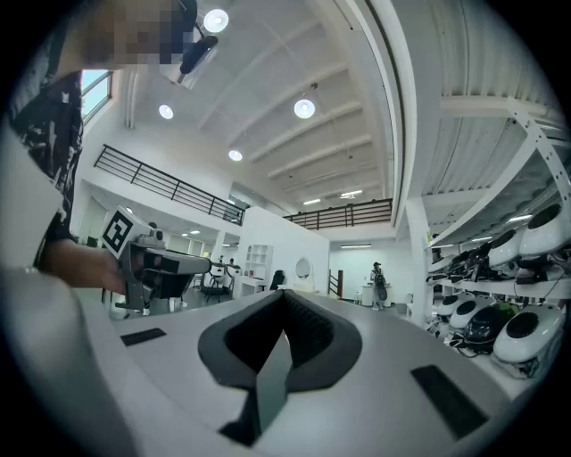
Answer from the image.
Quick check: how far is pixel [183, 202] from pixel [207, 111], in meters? 3.613m
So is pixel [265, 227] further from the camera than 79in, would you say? yes
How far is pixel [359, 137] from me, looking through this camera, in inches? 177.2in
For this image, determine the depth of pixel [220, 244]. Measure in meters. 5.099m
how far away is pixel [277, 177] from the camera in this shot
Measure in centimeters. 752.7cm
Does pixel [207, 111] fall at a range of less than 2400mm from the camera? no
